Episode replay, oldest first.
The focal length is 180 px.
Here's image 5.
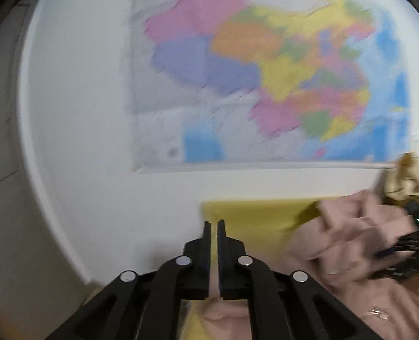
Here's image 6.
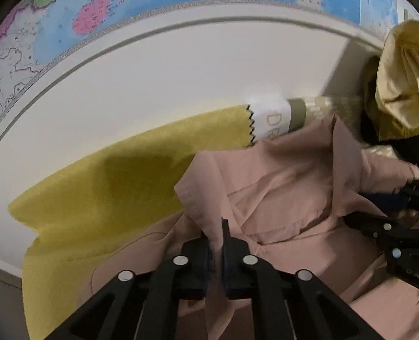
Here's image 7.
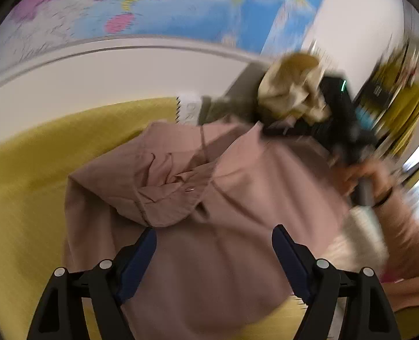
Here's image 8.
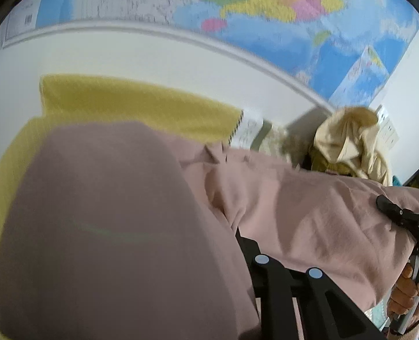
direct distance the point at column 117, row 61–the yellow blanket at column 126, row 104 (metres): 0.08
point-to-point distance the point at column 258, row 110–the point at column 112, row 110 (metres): 0.27
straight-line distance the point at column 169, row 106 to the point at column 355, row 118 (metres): 0.36
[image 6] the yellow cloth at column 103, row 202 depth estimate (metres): 0.18
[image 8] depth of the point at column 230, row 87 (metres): 0.29
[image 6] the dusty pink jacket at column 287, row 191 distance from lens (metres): 0.15
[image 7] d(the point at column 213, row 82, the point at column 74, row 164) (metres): 0.28
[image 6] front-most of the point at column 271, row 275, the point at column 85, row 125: point at column 271, row 275
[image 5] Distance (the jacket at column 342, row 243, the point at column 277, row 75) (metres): 0.40
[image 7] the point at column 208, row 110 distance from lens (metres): 0.34
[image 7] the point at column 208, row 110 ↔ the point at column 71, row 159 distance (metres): 0.27
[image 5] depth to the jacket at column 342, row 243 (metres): 0.27
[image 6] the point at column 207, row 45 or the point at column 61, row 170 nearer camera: point at column 207, row 45
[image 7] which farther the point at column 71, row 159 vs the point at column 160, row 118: point at column 160, row 118
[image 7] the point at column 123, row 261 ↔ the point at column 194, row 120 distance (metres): 0.30
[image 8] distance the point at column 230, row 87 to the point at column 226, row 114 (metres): 0.05
